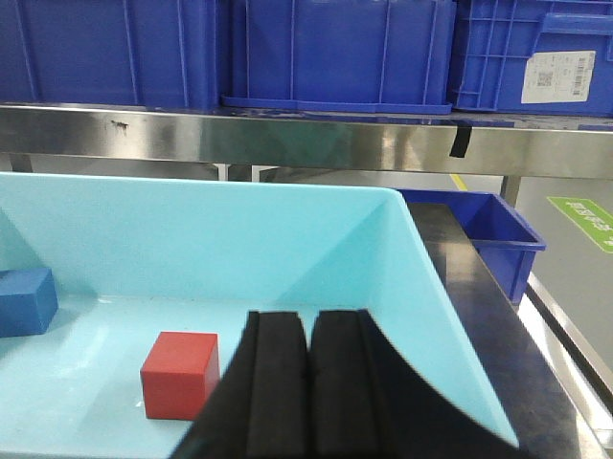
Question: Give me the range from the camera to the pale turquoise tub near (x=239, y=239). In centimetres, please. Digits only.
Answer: 36.1

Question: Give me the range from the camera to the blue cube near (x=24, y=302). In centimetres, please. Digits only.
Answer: 32.1

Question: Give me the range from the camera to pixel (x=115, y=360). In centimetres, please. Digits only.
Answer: 31.1

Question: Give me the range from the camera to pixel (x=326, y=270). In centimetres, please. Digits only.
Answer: 37.0

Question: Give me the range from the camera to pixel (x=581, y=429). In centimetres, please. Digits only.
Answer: 28.0

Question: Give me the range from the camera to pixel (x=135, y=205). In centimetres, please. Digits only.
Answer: 35.3

